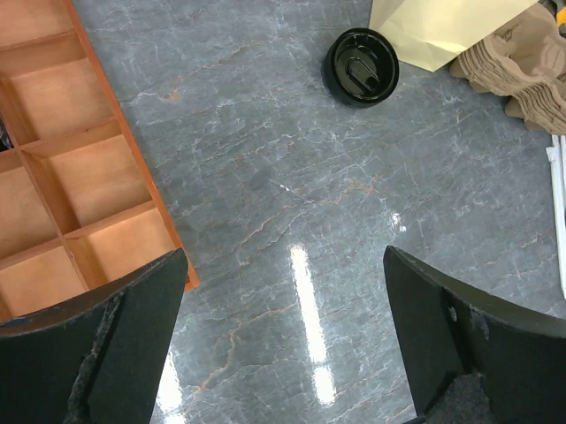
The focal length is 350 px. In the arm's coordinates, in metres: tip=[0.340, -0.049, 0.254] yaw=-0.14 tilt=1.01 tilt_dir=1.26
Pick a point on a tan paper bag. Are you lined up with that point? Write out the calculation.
Tan paper bag: at (429, 31)
Going straight down, the gripper lands at: (228, 252)
Gap right in the image ≈ 0.216 m
Gap up in the image ≈ 0.252 m
Image right, in the arm's axes = (cos(yaw), sin(yaw)) = (cos(-0.14), sin(-0.14)) = (0.990, -0.140)
Image up, in the arm's axes = (-sin(yaw), cos(yaw)) = (0.140, 0.990)
Move = gap right · image right + gap up · image up = 0.216 · (0.990, -0.140) + 0.252 · (0.140, 0.990) = (0.249, 0.219) m
New position = tip + move = (0.340, -0.049) + (0.249, 0.219) = (0.589, 0.170) m
Length of the move = √(0.249² + 0.219²) = 0.332 m
Lined up (within 0.02 m)? 0.332 ≥ 0.02, so no
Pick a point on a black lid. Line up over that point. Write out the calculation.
Black lid: at (360, 66)
Going straight down, the gripper lands at: (228, 252)
Gap right in the image ≈ 0.152 m
Gap up in the image ≈ 0.224 m
Image right, in the arm's axes = (cos(yaw), sin(yaw)) = (cos(-0.14), sin(-0.14)) = (0.990, -0.140)
Image up, in the arm's axes = (-sin(yaw), cos(yaw)) = (0.140, 0.990)
Move = gap right · image right + gap up · image up = 0.152 · (0.990, -0.140) + 0.224 · (0.140, 0.990) = (0.182, 0.200) m
New position = tip + move = (0.340, -0.049) + (0.182, 0.200) = (0.522, 0.151) m
Length of the move = √(0.182² + 0.200²) = 0.270 m
Lined up to begin with (within 0.02 m)? 0.270 ≥ 0.02, so no
